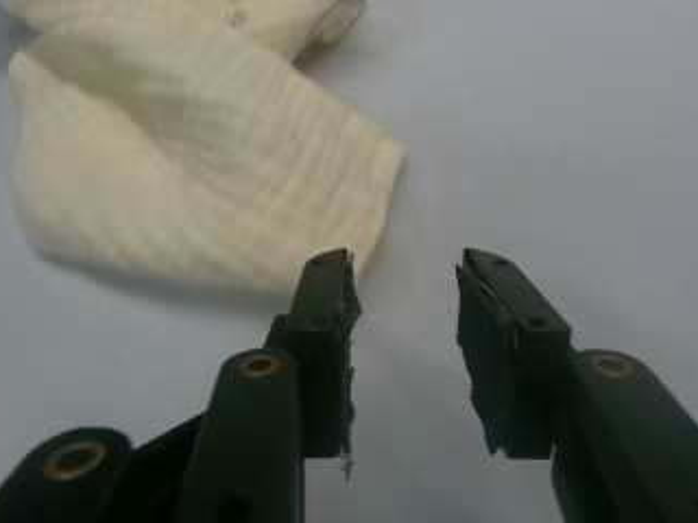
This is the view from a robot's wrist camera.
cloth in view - True.
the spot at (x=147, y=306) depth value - 169 mm.
